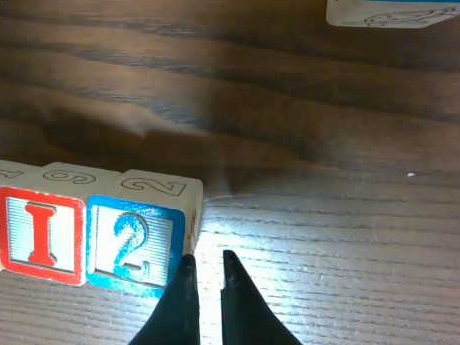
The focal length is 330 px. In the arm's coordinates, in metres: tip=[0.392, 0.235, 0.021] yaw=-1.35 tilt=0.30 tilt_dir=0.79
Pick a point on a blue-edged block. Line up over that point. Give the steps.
Blue-edged block: at (412, 0)
Going straight down, the gripper lands at: (212, 243)
Offset right in the image: about 0.046 m
Offset up in the image: about 0.075 m
Image right, in the arm's axes = (cos(yaw), sin(yaw)) = (cos(-1.35), sin(-1.35)) = (0.219, -0.976)
Image up, in the arm's axes = (-sin(yaw), cos(yaw)) = (0.976, 0.219)
Move = offset right * image right + offset up * image up = 0.046 * (0.219, -0.976) + 0.075 * (0.976, 0.219) = (0.083, -0.028) m
Goal = tip + move = (0.392, 0.235) + (0.083, -0.028) = (0.475, 0.207) m
Distance to move = sqrt(0.083^2 + (-0.028)^2) = 0.088 m
Already lined up (within 0.02 m)? 0.088 >= 0.02, so no
